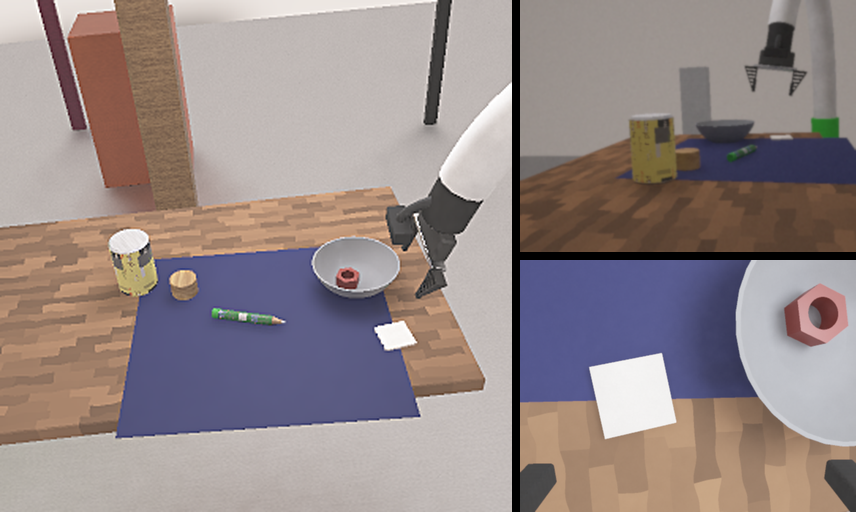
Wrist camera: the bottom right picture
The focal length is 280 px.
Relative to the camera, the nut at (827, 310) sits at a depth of 8.5 inches.
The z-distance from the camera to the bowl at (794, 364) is 8.8 inches.
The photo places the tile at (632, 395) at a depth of 8.0 inches.
